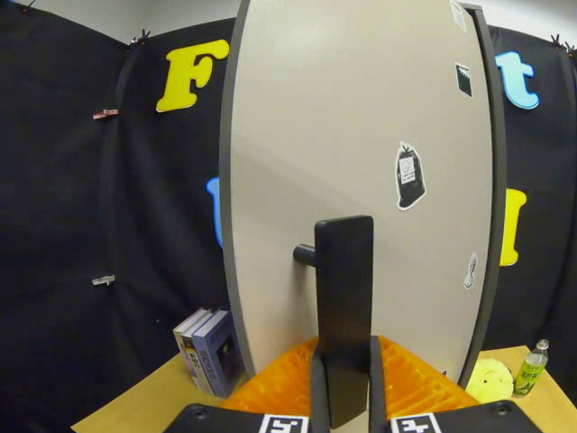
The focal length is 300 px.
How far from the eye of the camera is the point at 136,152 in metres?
0.899

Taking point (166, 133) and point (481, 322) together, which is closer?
point (481, 322)

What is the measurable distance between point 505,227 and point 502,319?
43.8 centimetres

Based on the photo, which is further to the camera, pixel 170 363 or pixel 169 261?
pixel 169 261

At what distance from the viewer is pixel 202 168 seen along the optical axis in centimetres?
87.2

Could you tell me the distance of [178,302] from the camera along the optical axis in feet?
3.069

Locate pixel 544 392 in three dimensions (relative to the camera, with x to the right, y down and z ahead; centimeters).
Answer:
(56.8, 50.5, 37.2)

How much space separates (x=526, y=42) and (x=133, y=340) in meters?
1.997

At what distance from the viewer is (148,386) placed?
591 mm

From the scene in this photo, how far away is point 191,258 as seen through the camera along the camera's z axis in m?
0.897

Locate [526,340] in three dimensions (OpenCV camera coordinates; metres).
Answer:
(0.959, 0.623, 0.832)

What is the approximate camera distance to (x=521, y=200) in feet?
2.569

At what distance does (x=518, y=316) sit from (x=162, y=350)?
1.385 metres

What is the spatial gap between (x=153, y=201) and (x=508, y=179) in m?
1.182

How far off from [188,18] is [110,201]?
84.9 cm

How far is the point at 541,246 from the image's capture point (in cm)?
78.2

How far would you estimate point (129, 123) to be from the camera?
0.896m

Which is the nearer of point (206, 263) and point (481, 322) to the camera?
point (481, 322)

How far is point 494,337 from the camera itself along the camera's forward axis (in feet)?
2.870

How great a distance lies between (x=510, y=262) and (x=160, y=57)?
60.98 inches

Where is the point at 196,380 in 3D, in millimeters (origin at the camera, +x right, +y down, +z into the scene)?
(-244, 437, 581)
